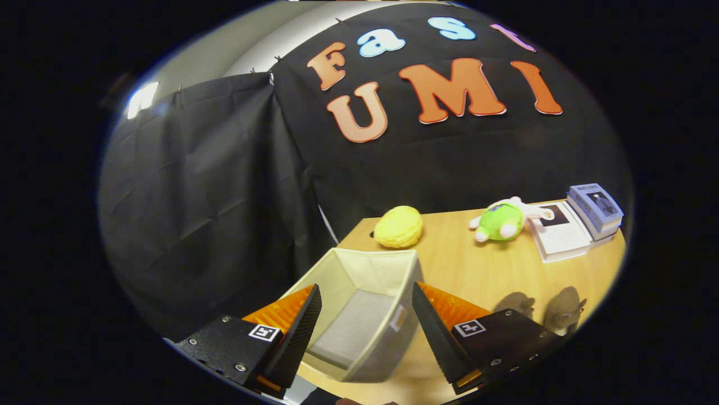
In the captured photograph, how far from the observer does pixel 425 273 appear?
0.44 meters

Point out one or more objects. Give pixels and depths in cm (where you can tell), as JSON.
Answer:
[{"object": "wooden table", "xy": [483, 275], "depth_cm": 34.2}, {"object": "beige fabric storage box", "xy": [387, 267], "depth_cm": 32.4}, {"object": "white booklet", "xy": [561, 233]}, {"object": "yellow plush", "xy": [399, 226], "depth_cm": 54.3}]

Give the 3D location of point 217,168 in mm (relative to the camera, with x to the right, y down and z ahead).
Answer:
(-731, -235, 671)

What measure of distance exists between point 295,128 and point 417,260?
1.09 metres

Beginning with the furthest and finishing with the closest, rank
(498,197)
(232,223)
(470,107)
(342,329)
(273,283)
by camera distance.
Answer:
(273,283)
(232,223)
(498,197)
(470,107)
(342,329)

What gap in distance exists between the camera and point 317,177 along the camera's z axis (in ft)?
3.51

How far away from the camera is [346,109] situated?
77.3 cm

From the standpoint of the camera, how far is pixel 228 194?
714 millimetres

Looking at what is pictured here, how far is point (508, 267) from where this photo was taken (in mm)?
322

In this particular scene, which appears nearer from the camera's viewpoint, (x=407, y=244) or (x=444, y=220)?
(x=407, y=244)

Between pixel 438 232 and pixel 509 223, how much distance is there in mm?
268

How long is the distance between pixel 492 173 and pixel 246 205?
110.1 cm

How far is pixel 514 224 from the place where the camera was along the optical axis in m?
0.34

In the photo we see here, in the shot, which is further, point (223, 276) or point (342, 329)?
point (223, 276)

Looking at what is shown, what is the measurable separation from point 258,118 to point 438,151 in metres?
1.00

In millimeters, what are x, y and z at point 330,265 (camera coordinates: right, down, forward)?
(-73, 136, 372)

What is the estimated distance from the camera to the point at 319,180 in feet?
3.53

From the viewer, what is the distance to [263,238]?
817mm
